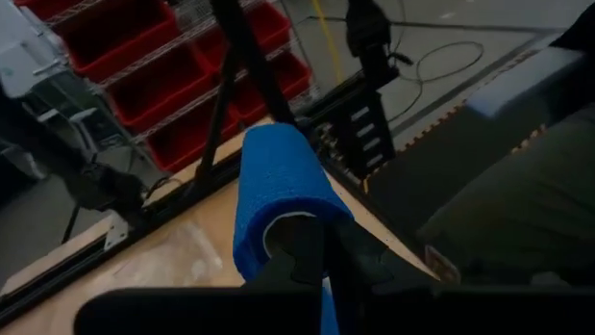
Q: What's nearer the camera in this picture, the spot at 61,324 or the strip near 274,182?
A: Of the spot at 61,324 and the strip near 274,182, the one in front from the camera's view is the strip near 274,182.
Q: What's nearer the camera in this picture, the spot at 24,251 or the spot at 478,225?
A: Of the spot at 24,251 and the spot at 478,225, the one in front from the camera's view is the spot at 478,225.
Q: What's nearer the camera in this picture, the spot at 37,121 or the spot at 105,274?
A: Of the spot at 37,121 and the spot at 105,274, the one in front from the camera's view is the spot at 37,121.
